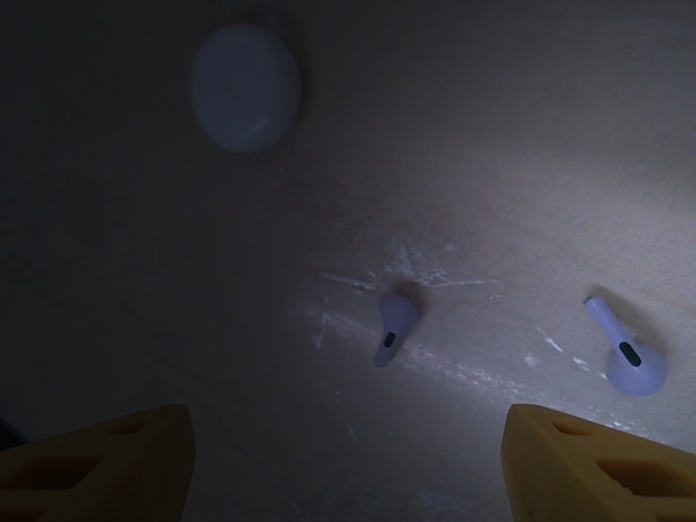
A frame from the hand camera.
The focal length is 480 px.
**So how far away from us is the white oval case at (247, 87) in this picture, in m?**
0.182m

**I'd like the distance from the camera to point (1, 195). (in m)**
0.318m

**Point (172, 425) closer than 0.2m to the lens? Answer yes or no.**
yes

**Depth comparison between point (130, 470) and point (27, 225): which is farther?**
point (27, 225)

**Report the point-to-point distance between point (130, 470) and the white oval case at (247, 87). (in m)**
0.148m

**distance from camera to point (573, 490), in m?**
0.067m

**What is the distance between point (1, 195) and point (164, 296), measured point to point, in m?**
0.161m

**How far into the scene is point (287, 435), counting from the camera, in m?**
0.234m

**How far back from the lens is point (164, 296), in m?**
0.258m

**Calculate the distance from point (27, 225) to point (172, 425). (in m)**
0.292m

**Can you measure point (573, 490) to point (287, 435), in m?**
0.185m

